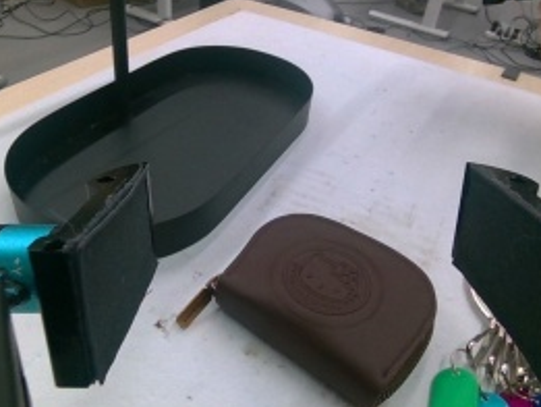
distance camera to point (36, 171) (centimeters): 32.0
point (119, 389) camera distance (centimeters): 21.4
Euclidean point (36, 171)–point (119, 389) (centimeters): 18.1
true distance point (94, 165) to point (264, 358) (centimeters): 19.8
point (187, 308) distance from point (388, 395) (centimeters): 11.0
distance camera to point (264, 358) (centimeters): 23.6
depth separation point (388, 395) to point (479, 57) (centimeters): 219.3
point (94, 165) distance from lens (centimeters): 33.8
